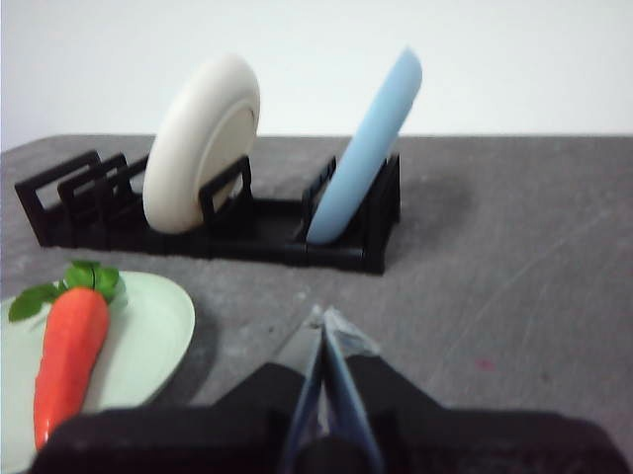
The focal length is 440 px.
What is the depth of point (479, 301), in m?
0.361
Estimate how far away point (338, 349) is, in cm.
10.4
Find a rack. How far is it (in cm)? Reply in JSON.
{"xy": [97, 214], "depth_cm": 51.0}
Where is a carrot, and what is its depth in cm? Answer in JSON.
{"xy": [77, 323], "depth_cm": 32.5}
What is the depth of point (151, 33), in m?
0.796
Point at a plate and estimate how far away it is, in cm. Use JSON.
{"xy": [208, 130], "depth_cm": 38.7}
